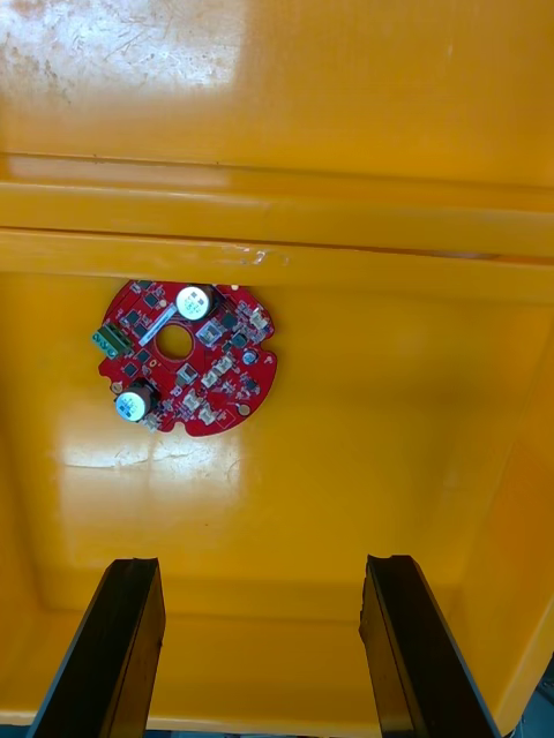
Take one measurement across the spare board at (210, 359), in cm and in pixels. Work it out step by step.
True size ~ 8.5 cm
Opposite edges: (105, 354), (276, 363)
Size in pixels = sqrt((276 - 105)**2 + (363 - 354)**2) = 171 px
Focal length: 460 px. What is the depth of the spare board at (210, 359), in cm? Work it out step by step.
Distance from the camera = focal length * true size / size in pixels = 460 * 8.5 / 171 = 22.9 cm
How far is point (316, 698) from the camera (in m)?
0.29
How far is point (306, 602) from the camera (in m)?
0.32
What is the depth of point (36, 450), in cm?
27.1
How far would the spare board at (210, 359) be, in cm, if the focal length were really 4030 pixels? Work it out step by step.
Distance from the camera = focal length * true size / size in pixels = 4030 * 8.5 / 171 = 200.3 cm
